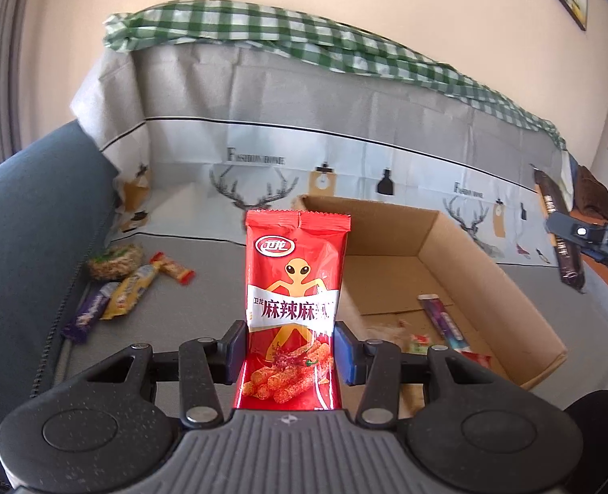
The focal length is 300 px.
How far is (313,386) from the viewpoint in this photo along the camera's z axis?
5.29 inches

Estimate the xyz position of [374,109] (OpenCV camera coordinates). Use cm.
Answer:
(17.0, -33.0, 65.1)

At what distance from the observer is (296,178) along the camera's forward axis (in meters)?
0.659

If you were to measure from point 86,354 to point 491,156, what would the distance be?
108.8cm

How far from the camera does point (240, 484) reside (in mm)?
40

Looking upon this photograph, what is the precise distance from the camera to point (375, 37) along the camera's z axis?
0.606 meters

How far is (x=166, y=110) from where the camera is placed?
1.650 feet

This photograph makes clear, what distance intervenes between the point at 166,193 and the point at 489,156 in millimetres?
920

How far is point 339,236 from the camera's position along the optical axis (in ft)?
0.484

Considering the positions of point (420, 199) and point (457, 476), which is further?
point (420, 199)

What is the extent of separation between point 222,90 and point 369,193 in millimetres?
415

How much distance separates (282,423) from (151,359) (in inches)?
1.98

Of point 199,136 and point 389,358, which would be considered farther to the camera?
point 199,136

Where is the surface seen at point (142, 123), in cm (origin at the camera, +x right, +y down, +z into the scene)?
(-30.1, -23.5, 46.9)

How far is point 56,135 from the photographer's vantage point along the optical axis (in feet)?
1.168

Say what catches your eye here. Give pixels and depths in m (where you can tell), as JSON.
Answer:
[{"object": "red snack packet", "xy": [296, 305], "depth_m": 0.142}, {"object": "dark packet", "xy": [562, 244]}, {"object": "cardboard box", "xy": [453, 244], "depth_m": 0.478}]

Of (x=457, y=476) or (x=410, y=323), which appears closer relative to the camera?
(x=457, y=476)

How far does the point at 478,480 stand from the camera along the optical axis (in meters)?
0.036
